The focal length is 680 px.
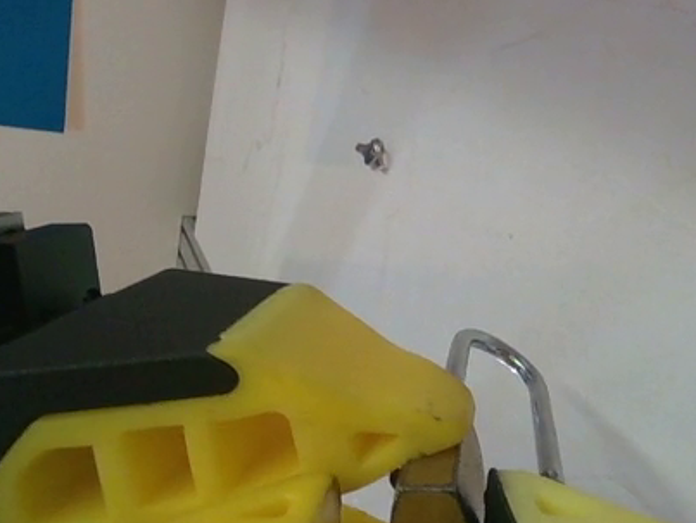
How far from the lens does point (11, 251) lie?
0.408 ft

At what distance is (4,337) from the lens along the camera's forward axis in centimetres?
12.5

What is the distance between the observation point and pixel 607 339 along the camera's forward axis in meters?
0.191

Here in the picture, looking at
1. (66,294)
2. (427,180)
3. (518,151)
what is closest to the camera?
(66,294)

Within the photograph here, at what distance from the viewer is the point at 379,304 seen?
12.80 inches

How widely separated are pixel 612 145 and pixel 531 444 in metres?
0.099

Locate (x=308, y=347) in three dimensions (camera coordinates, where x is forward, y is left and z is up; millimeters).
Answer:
(97, 5, -12)

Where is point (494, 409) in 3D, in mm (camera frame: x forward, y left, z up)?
(238, -53, -53)

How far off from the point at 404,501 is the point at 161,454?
33 millimetres

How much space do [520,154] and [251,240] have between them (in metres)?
0.327

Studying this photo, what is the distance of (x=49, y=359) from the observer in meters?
0.086

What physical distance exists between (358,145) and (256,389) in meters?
0.274

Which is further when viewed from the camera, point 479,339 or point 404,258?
point 404,258

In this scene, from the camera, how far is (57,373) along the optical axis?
84 millimetres

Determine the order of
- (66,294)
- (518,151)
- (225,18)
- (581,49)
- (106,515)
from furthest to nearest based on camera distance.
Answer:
(225,18) > (518,151) > (581,49) > (66,294) > (106,515)

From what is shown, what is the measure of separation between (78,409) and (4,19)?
655 mm

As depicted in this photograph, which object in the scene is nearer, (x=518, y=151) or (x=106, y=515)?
(x=106, y=515)

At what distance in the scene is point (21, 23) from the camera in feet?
2.090

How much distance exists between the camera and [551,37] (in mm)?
219

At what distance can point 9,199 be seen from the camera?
0.695 meters

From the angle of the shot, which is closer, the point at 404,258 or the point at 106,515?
the point at 106,515

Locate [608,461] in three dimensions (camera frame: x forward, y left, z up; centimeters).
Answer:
(18.8, -7.5, -5.7)

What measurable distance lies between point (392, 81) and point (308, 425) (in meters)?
0.258
